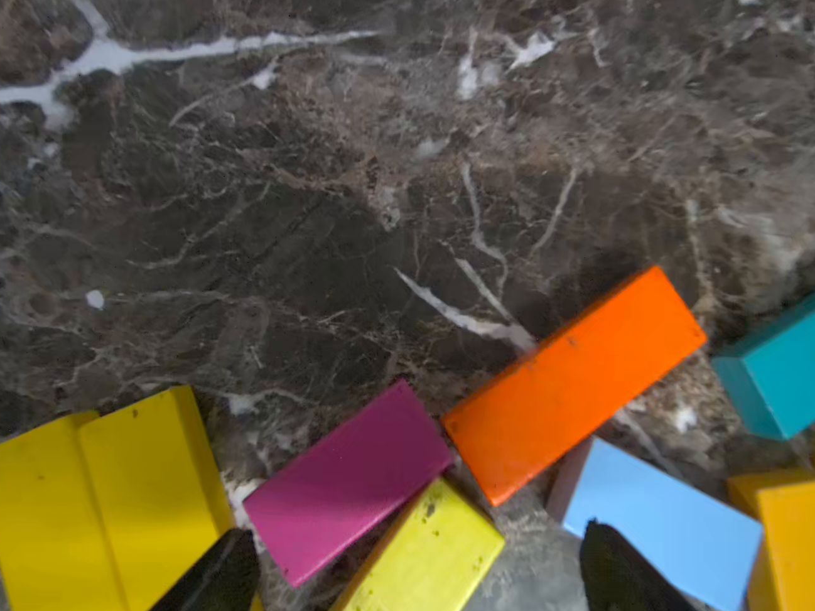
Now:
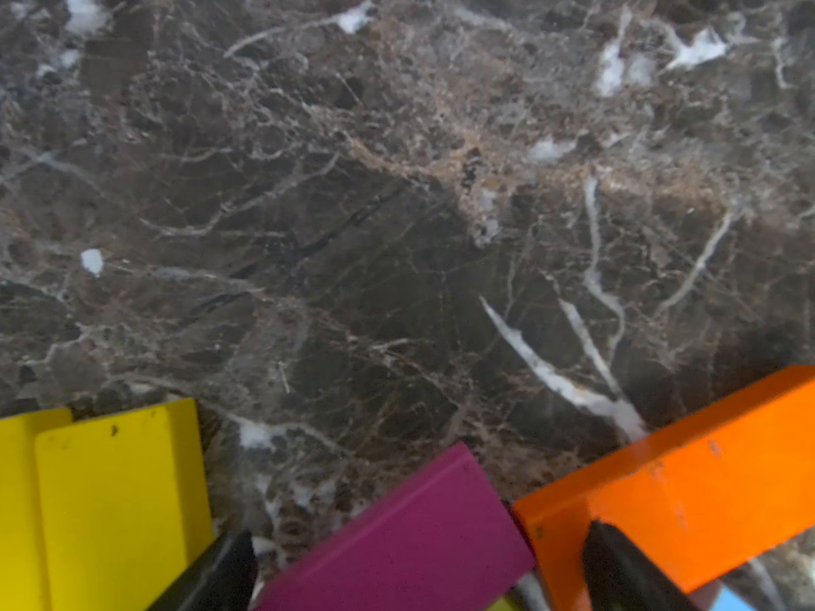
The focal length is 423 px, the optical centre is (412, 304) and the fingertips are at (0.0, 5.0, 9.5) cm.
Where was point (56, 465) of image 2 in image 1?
[97, 446]
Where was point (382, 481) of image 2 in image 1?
[342, 419]
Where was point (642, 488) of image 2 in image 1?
[524, 382]
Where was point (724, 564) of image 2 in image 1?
[591, 425]
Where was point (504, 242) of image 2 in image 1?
[406, 223]
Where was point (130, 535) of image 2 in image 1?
[161, 487]
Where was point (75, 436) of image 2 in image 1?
[107, 423]
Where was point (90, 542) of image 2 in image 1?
[132, 497]
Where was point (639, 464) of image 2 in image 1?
[520, 365]
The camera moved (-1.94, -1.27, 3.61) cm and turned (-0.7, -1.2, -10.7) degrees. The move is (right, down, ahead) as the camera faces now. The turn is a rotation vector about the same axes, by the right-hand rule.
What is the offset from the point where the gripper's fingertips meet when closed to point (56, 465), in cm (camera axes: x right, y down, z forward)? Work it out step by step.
In image 1: (97, 446)
Lens distortion: small
Corrected for the turn = (97, 446) rotated by (0.7, 1.2, 10.7) degrees = (92, 379)
Disparity in y = 379 - 465 = -86 px
Pixels from centre = 379 - 304 = 75 px
Depth = (focal length · move down - pixels from centre · move ahead) / disparity = (423 · (-1.27) - 75 · 3.61) / (-86) = (-537.21 - 270.75) / (-86) = -807.96 / (-86) = 9.4 cm
Right of the camera ≈ -7.9 cm
Down from the camera ≈ 3.4 cm
From the fingertips = (right, down, depth) - fingertips = (-7.9, 3.4, 9.4) - (0.0, 5.0, 9.5) = (-7.9, -1.6, -0.1) cm
Between the fingers? no
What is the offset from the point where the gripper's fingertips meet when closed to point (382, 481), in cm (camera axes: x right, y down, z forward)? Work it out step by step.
In image 1: (342, 419)
Lens distortion: small
Corrected for the turn = (342, 419) rotated by (0.7, 1.2, 10.7) degrees = (332, 399)
Disparity in y = 399 - 481 = -82 px
Pixels from centre = 399 - 304 = 95 px
Depth = (focal length · move down - pixels from centre · move ahead) / disparity = (423 · (-1.27) - 95 · 3.61) / (-82) = (-537.21 - 342.95) / (-82) = -880.16 / (-82) = 10.7 cm
Right of the camera ≈ -0.8 cm
Down from the camera ≈ 4.2 cm
From the fingertips = (right, down, depth) - fingertips = (-0.8, 4.2, 10.7) - (0.0, 5.0, 9.5) = (-0.8, -0.8, 1.2) cm
Between the fingers? maybe
